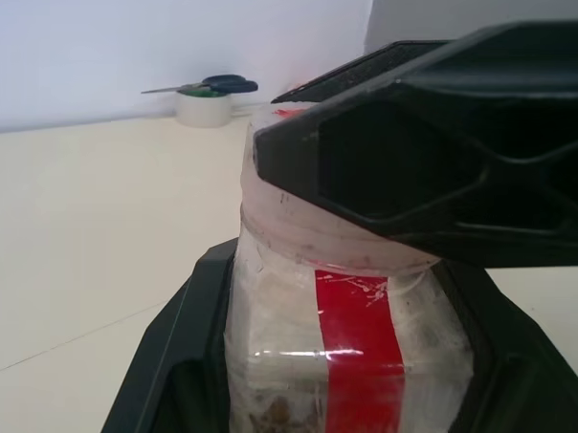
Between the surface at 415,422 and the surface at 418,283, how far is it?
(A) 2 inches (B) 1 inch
(B) 1 inch
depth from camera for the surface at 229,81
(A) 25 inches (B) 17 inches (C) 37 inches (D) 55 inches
(A) 25 inches
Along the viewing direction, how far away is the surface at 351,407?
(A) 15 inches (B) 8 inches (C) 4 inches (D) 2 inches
(D) 2 inches
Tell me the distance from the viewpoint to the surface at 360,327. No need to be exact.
2 inches.
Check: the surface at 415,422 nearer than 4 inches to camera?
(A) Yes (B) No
(A) Yes
